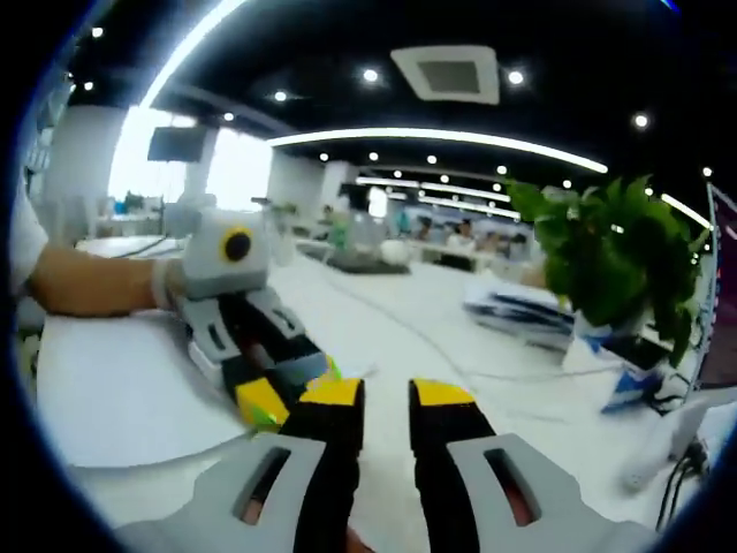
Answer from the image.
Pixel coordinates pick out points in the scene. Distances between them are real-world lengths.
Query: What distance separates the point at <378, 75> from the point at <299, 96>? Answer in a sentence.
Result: The distance of the point at <378, 75> from the point at <299, 96> is about 1.51 m.
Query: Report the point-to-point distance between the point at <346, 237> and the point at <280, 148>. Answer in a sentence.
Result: The vector from the point at <346, 237> to the point at <280, 148> has a length of 5.04 m.
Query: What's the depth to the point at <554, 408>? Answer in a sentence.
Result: The z-distance from the camera to the point at <554, 408> is 0.16 m.
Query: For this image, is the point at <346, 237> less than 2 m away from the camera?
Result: yes
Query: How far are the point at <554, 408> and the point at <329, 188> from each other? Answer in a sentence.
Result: A straight line from the point at <554, 408> to the point at <329, 188> would be 6.16 m long.
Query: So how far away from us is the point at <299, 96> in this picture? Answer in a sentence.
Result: The z-distance from the camera to the point at <299, 96> is 3.07 m.
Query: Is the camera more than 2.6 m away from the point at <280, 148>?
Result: yes
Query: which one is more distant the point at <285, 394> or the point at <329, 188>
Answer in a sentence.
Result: Between the point at <329, 188> and the point at <285, 394>, the one that lies farther from the camera is the point at <329, 188>.
